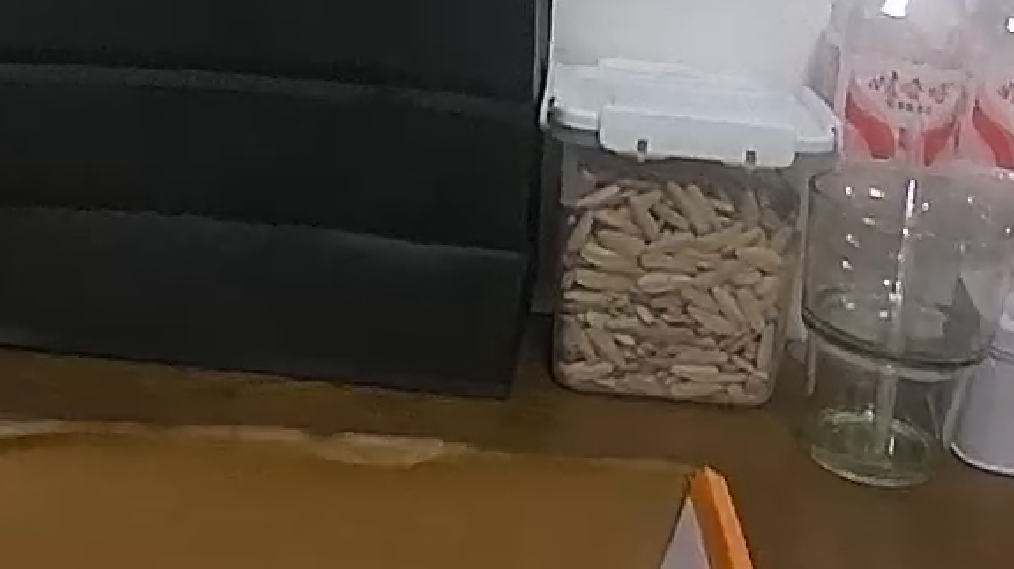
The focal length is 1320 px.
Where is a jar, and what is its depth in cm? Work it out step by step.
Position in the image: (683, 173)
Edge pixels: (558, 221), (799, 245)
Apparent span = √((799 − 558)² + (245 − 221)²) = 242 px
Actual span ≈ 10.2 cm
Depth = focal length × actual span / apparent span = 1320 × 10.2 / 242 = 55.6 cm
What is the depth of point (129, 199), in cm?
56.5
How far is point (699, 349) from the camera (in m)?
0.547
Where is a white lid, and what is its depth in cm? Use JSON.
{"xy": [625, 103], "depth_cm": 51.2}
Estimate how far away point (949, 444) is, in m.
0.514
